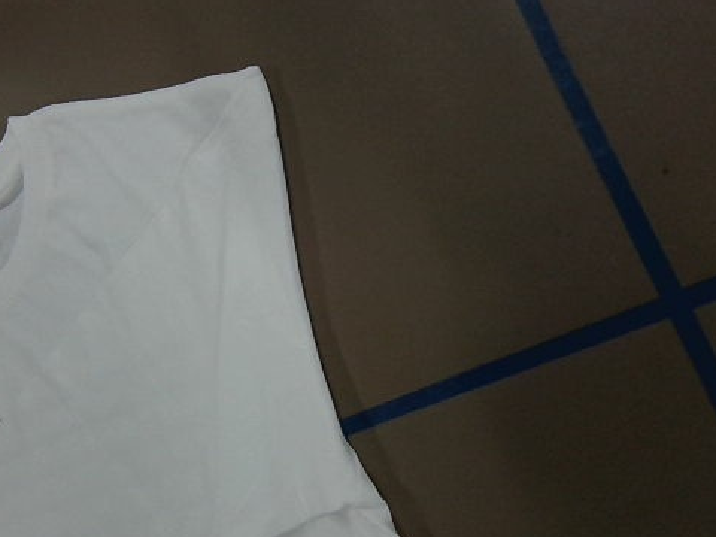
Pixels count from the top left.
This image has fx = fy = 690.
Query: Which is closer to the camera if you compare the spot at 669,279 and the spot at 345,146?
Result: The spot at 669,279.
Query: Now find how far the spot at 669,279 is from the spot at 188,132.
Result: Around 286 mm.
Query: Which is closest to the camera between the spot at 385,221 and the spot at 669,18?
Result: The spot at 669,18.
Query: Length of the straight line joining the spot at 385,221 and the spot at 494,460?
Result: Around 136 mm.
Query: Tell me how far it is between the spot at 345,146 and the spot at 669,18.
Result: Around 171 mm.
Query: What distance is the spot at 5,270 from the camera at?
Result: Around 499 mm.
